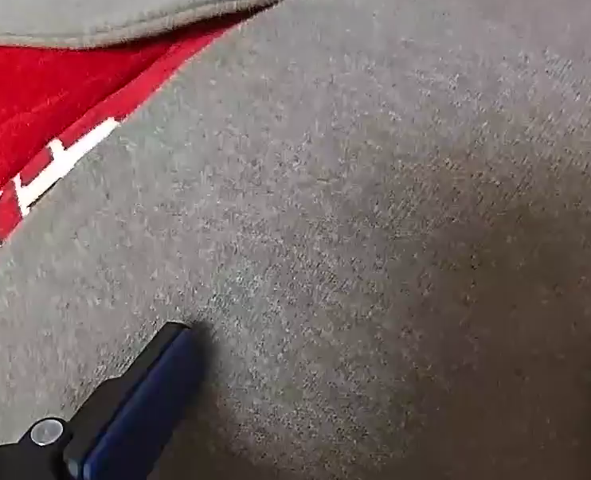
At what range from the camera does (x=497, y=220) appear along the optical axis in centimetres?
11.8

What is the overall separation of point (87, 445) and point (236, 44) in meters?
0.133

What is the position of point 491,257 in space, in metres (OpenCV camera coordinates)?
(0.048, 0.005, 0.115)

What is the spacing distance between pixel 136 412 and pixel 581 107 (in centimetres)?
14.5

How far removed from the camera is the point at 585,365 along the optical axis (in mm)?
101

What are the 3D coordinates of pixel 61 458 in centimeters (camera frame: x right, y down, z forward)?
(-4.4, 4.0, 7.7)

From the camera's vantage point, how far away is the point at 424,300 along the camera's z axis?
4.47 inches

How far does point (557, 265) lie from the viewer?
0.111 metres

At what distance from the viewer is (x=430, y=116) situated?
0.134 m

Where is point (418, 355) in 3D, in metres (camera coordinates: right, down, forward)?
(0.027, 0.027, 0.109)

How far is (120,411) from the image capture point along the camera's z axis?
93 mm

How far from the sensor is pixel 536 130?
126 millimetres

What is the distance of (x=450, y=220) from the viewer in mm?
120

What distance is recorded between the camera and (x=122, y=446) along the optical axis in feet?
0.287

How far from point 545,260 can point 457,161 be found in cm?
3.6
